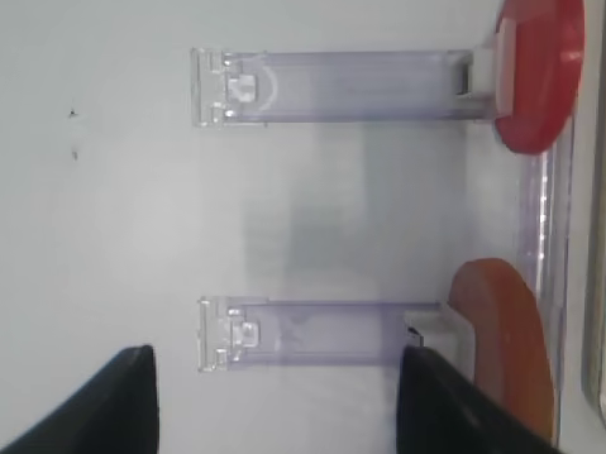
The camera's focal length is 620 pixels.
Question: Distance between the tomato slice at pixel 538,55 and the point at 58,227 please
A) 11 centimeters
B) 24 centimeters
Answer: B)

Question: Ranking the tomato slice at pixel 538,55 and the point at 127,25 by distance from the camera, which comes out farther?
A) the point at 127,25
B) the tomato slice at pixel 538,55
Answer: A)

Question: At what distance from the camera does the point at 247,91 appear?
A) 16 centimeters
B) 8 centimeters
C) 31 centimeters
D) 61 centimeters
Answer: C)

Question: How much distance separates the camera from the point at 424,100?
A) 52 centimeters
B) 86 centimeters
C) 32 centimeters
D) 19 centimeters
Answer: C)

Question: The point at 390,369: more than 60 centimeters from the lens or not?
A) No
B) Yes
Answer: A)

